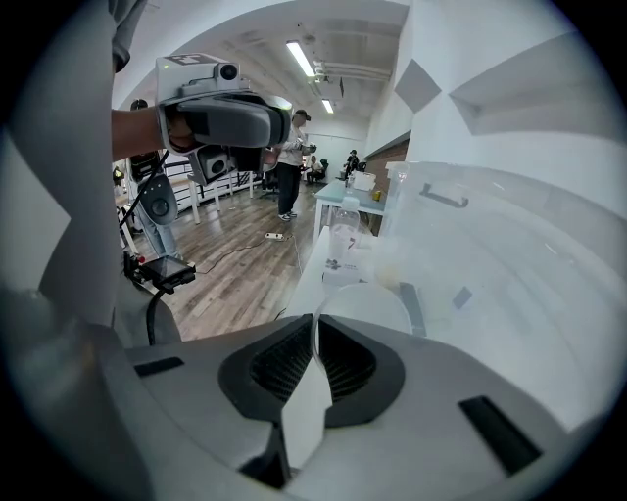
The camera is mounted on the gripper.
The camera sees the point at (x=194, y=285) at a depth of 1.1 m.
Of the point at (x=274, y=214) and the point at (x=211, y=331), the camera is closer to the point at (x=211, y=331).
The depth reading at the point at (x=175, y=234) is 1.8 m.
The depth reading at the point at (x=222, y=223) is 2.2 m.
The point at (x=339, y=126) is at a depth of 4.0 m.
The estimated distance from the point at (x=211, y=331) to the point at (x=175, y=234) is 1.8 m.
